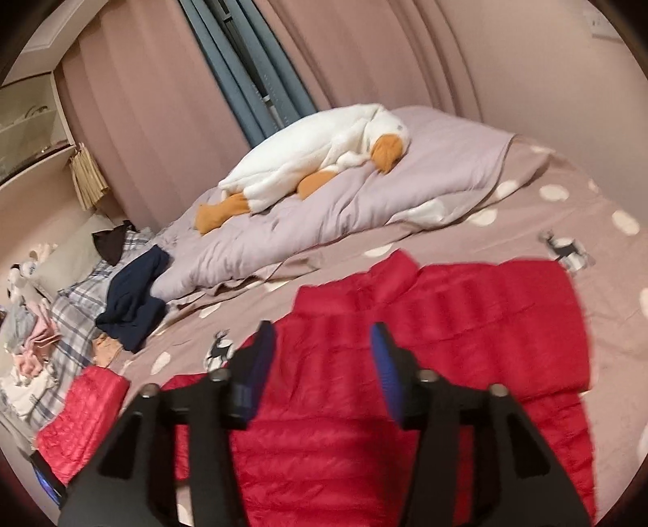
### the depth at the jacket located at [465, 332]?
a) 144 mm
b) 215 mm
b

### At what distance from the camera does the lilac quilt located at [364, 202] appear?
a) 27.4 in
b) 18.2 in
b

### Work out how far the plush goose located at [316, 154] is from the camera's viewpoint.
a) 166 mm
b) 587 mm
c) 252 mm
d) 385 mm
b

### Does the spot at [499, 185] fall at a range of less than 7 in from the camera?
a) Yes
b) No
b

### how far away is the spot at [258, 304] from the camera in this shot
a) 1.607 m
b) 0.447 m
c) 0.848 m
b

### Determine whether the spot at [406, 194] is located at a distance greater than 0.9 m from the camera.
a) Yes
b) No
b

